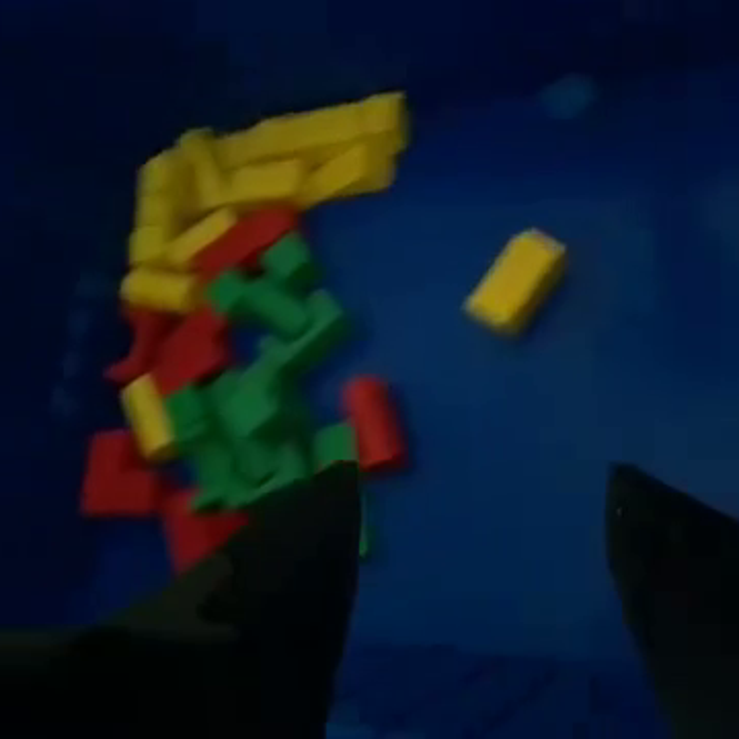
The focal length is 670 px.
Q1. Pulling the yellow brick at column 522, row 276 to centre it in the picture: is the leading edge its left or right side?
A1. left

Q2. Suppose a fan blew on the yellow brick at column 522, row 276 from the side that faces away from the centre of the picture. Which way would it get pushed, left or right?
A2. left

